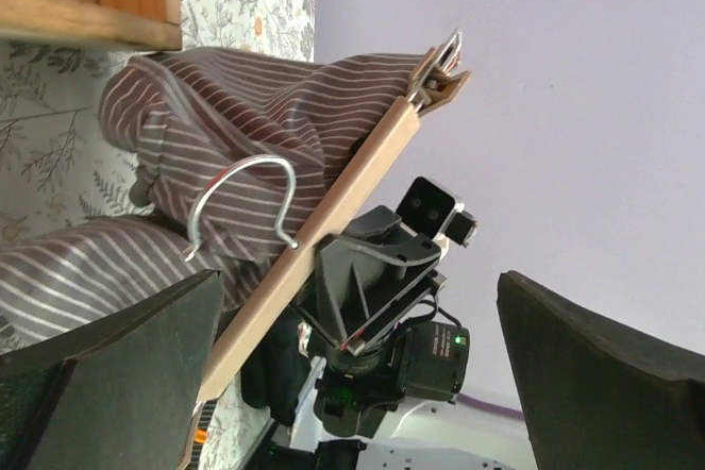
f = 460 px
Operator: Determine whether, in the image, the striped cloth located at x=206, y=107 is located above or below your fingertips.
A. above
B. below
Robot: A
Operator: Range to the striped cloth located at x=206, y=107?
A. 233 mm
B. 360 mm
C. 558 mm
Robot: A
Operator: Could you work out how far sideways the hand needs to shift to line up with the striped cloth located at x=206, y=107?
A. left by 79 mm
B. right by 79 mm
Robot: A
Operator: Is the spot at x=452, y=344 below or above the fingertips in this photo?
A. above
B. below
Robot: B
